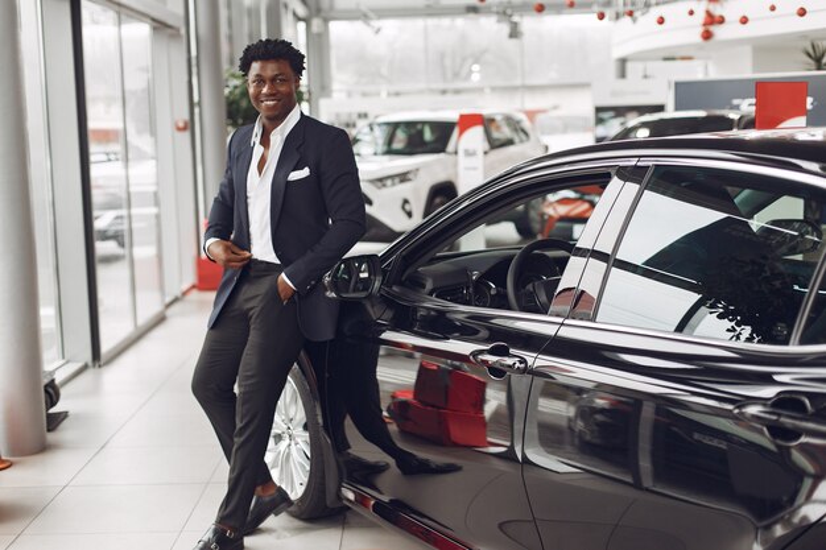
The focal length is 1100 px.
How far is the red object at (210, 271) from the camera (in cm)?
1062.5
